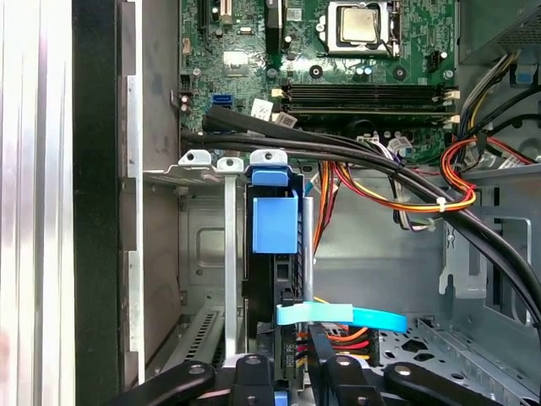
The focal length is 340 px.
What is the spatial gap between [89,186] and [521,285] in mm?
234

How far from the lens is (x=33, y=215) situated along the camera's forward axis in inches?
12.35

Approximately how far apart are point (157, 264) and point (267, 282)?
0.12 metres

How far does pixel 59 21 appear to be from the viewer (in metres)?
0.31

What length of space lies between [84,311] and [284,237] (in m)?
0.09

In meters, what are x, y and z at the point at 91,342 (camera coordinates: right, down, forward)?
(-0.076, 0.058, 0.141)

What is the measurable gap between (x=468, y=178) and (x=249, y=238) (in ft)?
0.69

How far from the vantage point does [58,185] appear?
0.32 m

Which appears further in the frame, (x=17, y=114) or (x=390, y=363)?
(x=17, y=114)

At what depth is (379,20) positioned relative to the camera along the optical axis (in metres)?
0.29

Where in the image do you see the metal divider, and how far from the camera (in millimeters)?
[229, 254], 162 millimeters

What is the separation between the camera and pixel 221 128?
0.820 ft

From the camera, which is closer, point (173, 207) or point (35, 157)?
point (173, 207)

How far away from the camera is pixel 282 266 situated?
0.16 metres

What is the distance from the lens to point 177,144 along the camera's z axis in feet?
0.96

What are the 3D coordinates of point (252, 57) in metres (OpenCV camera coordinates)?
(-0.016, -0.134, 0.298)

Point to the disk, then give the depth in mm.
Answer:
[275, 254], 161 mm

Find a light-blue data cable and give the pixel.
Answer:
[354,317]

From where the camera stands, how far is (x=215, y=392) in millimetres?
98

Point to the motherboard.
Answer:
(339, 76)

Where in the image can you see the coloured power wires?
(339,342)

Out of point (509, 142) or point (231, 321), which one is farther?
point (509, 142)
